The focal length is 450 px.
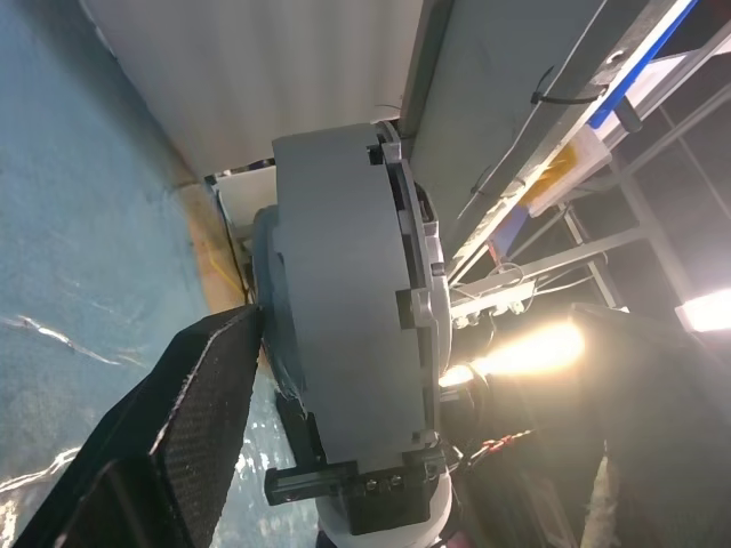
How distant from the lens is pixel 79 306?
0.274 meters

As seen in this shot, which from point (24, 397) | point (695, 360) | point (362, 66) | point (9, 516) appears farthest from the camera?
point (362, 66)

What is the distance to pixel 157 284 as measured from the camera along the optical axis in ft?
1.449

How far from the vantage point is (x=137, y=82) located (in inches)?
27.39

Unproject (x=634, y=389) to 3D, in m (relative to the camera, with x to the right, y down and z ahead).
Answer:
(0.049, 0.021, 0.081)

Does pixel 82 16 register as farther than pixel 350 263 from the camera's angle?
Yes

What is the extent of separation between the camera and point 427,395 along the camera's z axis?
0.109 meters

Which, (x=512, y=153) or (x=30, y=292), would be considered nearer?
(x=30, y=292)

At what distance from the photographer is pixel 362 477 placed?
142 millimetres

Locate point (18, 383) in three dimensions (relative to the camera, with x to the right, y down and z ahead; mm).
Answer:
(-156, 48, 196)

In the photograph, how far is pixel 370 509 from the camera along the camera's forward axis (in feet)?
0.483

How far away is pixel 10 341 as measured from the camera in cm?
20.1

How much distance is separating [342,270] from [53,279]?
0.241m

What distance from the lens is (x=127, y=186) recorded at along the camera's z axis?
46.4 cm

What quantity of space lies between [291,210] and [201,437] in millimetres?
51

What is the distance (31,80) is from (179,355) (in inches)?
14.79

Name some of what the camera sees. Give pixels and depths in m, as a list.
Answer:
- motor housing [337, 297]: 0.094 m
- lid [426, 285]: 0.096 m

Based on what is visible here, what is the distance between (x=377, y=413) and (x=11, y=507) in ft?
0.535
